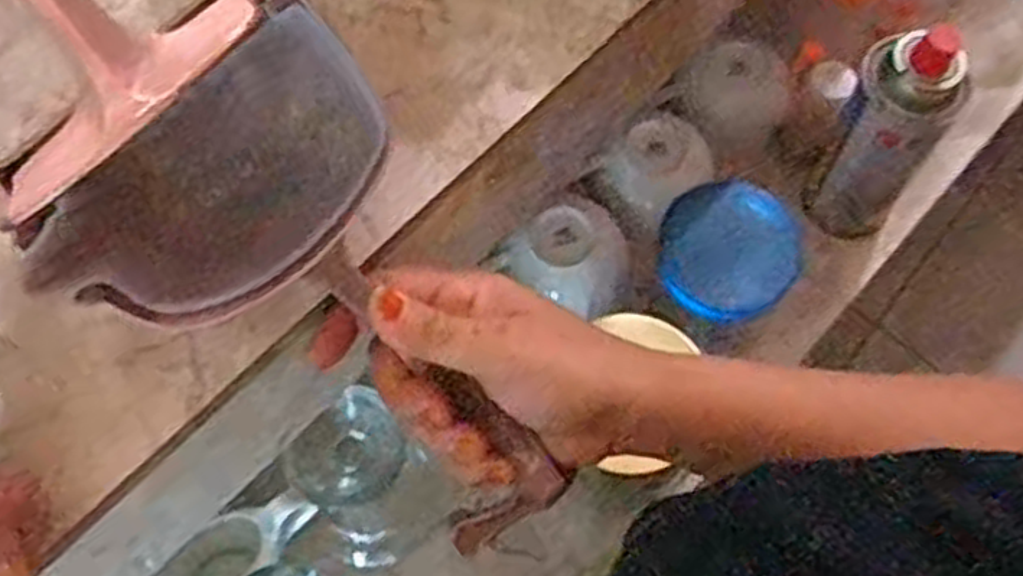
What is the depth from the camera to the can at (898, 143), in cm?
65.9
